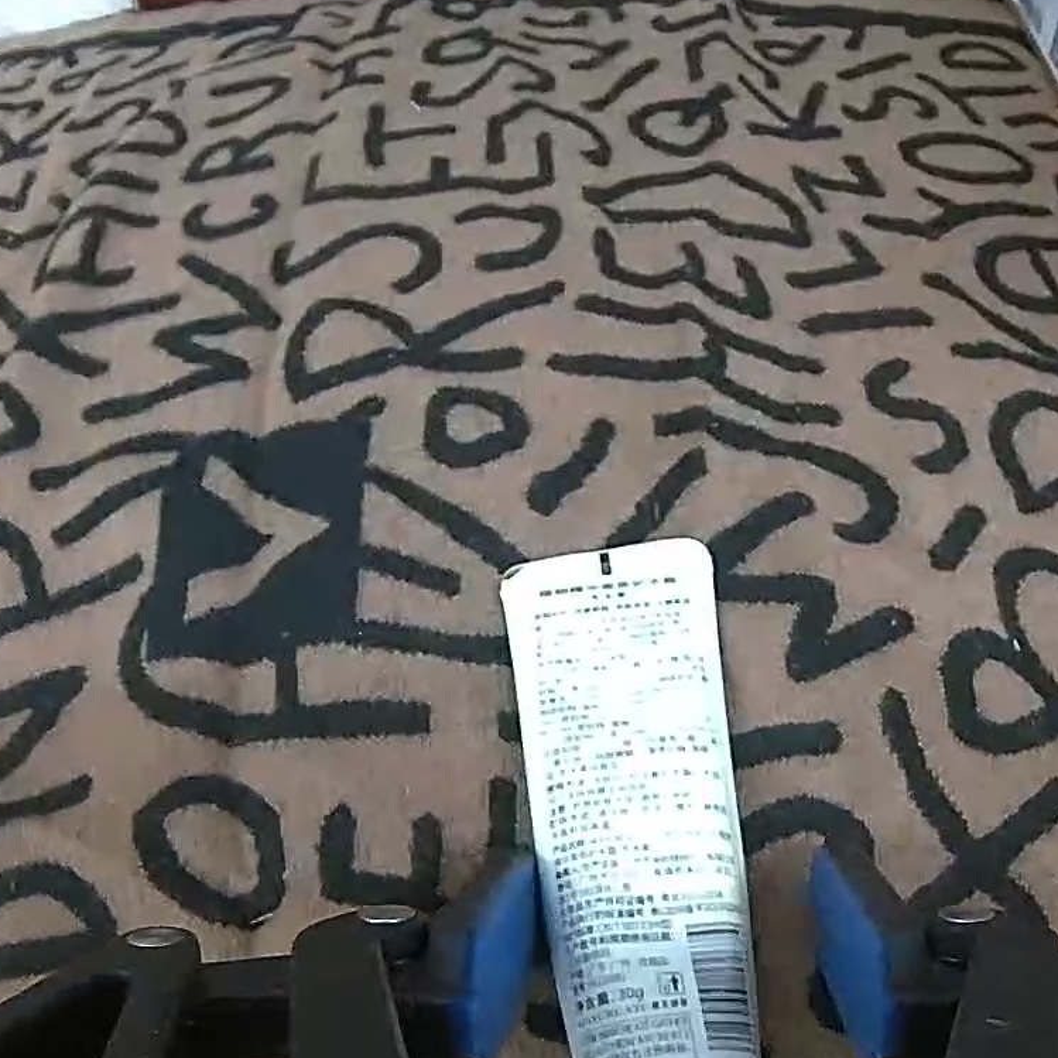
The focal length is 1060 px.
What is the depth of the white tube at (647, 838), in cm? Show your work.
Physical size ≈ 2.8 cm
Edges: (534, 852), (741, 828)
Size in the image = √((741 − 534)² + (852 − 828)²) = 208 px
Distance from the camera = focal length × physical size ÷ size in the image = 1060 × 2.8 ÷ 208 = 14.3 cm
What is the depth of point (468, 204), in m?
0.245
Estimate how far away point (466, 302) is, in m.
0.226
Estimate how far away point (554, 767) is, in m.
0.147
